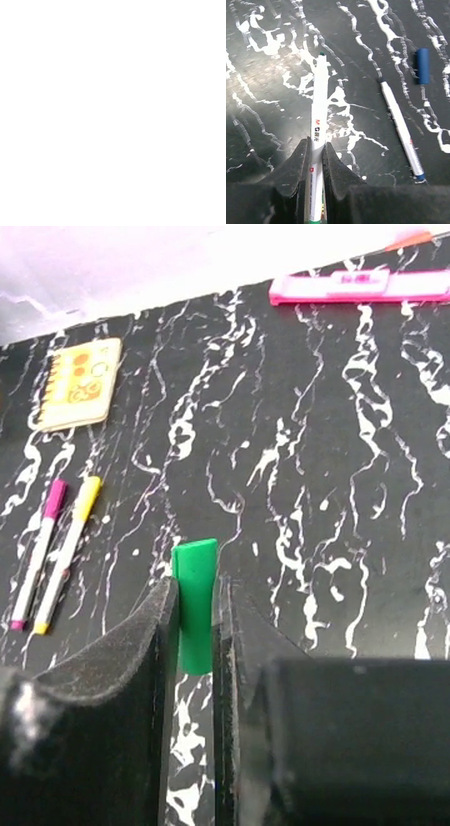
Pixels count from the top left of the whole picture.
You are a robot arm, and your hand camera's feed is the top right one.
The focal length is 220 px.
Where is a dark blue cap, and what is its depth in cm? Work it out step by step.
Location: (422, 65)
Edge pixels: (422, 48), (424, 84)
Apparent span = √((424 − 422)² + (84 − 48)²) = 36 px
Actual span ≈ 4.2 cm
Distance from the camera = focal length × actual span ÷ apparent span = 220 × 4.2 ÷ 36 = 25.7 cm
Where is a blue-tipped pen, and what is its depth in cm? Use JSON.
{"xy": [401, 129], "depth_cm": 25.3}
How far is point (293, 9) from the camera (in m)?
0.213
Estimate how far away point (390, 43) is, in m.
0.251
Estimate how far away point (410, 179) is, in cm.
27.0
